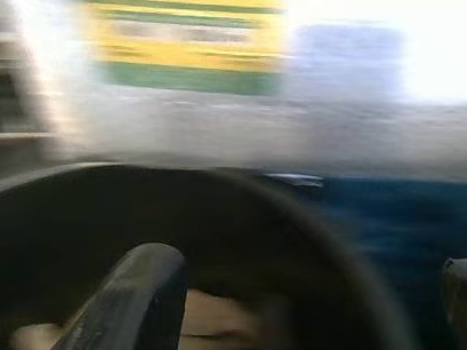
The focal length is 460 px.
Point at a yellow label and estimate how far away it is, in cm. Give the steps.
Pixel: (183, 16)
Edge pixels: (87, 19), (281, 19)
Span in the image = 281 - 87 = 194 px
Actual span ~ 8.8 cm
Distance from the camera = focal length * actual span / span in the image = 460 * 8.8 / 194 = 20.9 cm
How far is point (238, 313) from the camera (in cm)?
35.9
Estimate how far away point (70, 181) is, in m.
0.287
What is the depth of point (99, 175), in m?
0.296
